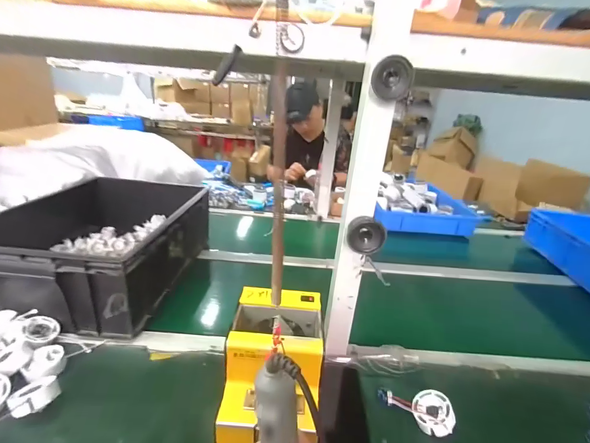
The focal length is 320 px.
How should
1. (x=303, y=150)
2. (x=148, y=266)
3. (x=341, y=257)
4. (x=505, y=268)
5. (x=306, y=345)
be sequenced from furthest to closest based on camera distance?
1. (x=303, y=150)
2. (x=505, y=268)
3. (x=148, y=266)
4. (x=341, y=257)
5. (x=306, y=345)

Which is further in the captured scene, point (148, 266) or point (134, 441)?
point (148, 266)

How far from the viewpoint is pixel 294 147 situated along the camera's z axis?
1.758 metres

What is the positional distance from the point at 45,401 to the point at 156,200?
27.24 inches

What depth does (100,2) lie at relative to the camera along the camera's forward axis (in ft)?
1.338

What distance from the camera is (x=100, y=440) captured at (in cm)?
41.3

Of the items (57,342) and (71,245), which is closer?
(57,342)

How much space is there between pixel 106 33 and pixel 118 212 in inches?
25.99

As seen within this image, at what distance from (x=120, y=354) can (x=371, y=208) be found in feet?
1.604

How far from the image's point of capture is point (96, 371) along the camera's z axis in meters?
0.512

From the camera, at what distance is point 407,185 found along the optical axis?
1.382 meters

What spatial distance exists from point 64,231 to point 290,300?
0.716 meters

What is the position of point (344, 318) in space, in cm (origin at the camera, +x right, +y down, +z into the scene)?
(8.3, 16.4, 53.5)

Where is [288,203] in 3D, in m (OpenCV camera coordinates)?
(-0.028, -0.075, 1.347)

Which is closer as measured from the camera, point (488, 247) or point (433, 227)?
point (433, 227)

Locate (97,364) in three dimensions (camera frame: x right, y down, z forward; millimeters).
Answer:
(-327, 237, 524)

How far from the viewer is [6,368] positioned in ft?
1.573

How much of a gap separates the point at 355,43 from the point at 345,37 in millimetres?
16

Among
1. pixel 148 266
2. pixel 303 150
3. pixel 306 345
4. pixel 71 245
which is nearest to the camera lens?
pixel 306 345

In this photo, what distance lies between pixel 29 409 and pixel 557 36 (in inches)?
34.54

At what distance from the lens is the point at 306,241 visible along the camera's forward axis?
4.056 feet

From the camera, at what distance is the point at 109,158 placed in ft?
3.246

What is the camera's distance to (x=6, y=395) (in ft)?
1.460
